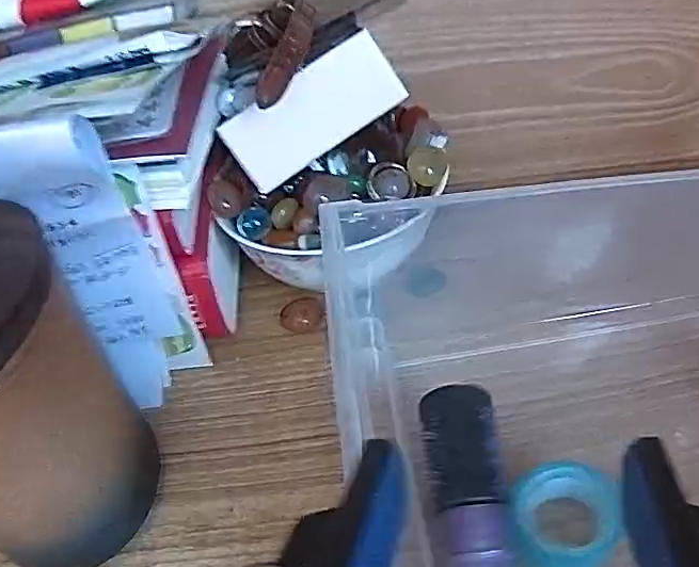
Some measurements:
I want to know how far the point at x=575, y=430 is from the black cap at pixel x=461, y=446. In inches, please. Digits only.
2.1
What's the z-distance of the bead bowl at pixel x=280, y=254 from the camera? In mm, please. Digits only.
266
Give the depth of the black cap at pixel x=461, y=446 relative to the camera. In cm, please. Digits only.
22.4
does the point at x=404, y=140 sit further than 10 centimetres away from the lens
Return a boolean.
true
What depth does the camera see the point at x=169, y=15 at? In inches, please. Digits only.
9.7
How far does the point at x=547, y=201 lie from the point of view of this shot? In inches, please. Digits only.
9.3
